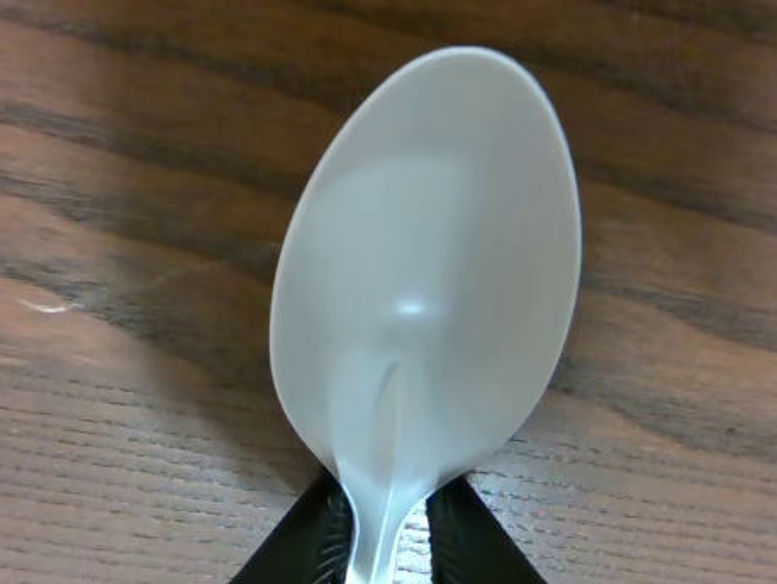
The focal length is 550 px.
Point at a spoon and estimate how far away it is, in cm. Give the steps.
Location: (424, 287)
Opposite edges: (352, 508), (502, 55)
Apparent size = sqrt((502 - 352)^2 + (508 - 55)^2) = 477 px
Actual size ≈ 6.8 cm
Distance from the camera = focal length * actual size / apparent size = 550 * 6.8 / 477 = 7.8 cm
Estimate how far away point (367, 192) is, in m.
0.07
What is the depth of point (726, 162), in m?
0.07
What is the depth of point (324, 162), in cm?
6.6
